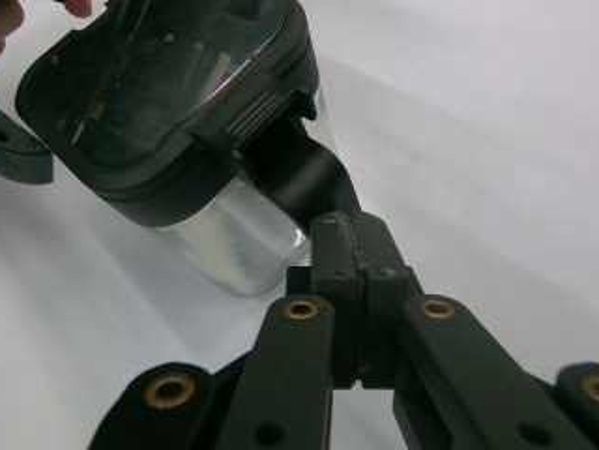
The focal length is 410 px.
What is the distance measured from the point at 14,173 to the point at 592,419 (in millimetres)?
153

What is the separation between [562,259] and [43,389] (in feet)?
0.692

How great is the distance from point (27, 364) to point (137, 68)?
14.6cm

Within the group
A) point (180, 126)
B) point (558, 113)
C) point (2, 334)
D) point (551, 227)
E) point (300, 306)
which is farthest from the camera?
point (2, 334)

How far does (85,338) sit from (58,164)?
114 mm

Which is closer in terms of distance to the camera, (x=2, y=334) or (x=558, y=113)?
(x=558, y=113)

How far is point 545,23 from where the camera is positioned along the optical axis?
19.4cm

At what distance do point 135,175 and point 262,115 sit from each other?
0.034 metres

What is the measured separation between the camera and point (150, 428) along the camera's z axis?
5.0 centimetres

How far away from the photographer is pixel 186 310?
0.172 meters

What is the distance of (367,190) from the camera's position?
176 mm

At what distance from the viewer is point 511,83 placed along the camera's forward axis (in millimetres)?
182

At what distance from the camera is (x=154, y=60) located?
0.112m

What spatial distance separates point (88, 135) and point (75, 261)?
116mm

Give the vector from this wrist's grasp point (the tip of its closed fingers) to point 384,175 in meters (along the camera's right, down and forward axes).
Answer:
(0.025, -0.028, 0.065)

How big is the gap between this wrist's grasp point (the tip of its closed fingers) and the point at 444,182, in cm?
7.7

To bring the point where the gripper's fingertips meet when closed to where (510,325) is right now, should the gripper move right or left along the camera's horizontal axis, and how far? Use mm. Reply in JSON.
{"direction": "right", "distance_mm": 59}

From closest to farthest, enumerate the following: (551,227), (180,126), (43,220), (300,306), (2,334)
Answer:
(300,306), (180,126), (551,227), (2,334), (43,220)

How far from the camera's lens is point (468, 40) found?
20.2 centimetres

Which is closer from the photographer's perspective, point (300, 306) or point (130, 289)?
point (300, 306)

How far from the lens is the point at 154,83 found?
10.9 centimetres

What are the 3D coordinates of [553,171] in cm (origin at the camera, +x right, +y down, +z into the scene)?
(10.0, -2.1, 15.6)

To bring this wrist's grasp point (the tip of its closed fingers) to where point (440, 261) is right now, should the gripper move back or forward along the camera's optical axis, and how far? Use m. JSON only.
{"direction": "forward", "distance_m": 0.041}

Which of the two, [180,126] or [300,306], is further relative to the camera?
[180,126]

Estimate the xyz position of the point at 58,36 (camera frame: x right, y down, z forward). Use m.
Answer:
(-0.181, -0.142, 0.310)

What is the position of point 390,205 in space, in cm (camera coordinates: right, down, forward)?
(3.8, -0.8, 17.0)

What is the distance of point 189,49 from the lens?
111 mm
